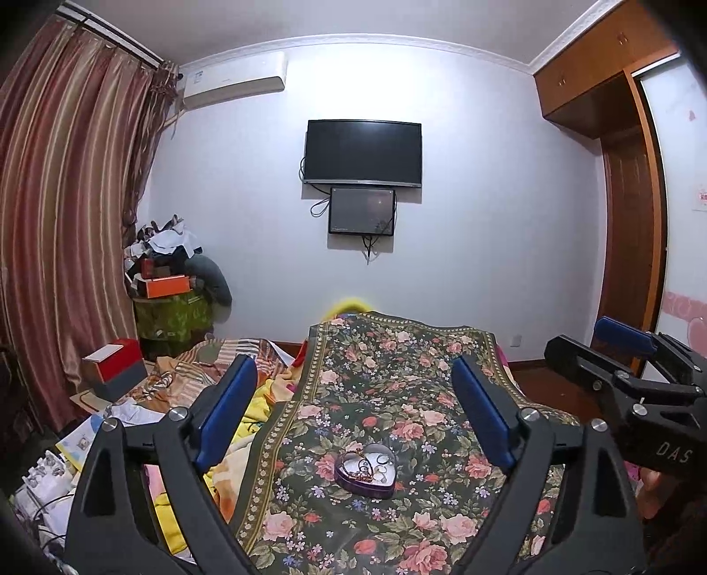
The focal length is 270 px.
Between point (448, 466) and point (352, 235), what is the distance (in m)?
1.47

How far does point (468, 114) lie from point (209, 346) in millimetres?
2145

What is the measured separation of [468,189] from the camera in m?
1.61

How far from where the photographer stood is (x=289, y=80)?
1.51 m

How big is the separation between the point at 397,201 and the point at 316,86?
3.355 feet

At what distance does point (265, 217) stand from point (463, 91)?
1.69 m

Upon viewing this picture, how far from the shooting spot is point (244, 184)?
1648 mm

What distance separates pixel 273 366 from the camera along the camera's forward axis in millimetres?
1103

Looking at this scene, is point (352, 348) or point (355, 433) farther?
point (352, 348)

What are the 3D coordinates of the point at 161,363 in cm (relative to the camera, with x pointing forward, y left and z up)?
(84.4, 76.3, -31.1)

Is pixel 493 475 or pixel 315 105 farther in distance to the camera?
pixel 315 105

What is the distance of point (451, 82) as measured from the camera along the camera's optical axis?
1.48 metres

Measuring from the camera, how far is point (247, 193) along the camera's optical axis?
5.442 ft

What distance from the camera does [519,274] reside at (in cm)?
170.0

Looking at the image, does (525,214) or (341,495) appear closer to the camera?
(341,495)

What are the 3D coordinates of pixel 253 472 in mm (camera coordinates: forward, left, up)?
(361, 174, -322)

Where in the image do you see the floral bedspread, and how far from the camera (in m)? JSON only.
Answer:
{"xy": [397, 376], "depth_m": 0.799}

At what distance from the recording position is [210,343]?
3.809 feet
